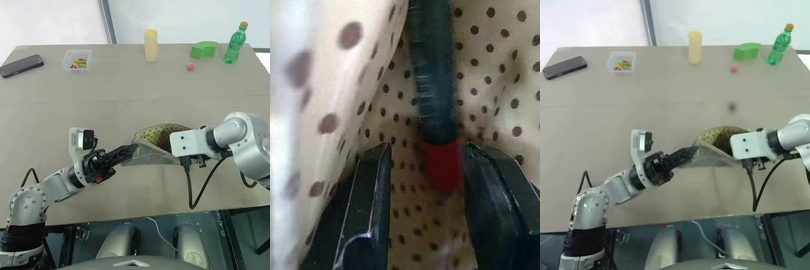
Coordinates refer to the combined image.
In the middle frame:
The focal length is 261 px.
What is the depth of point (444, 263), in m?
0.105
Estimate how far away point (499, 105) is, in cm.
9.7
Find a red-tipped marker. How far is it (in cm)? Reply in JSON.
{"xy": [434, 80], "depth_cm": 9.8}
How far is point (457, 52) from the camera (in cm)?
10.2
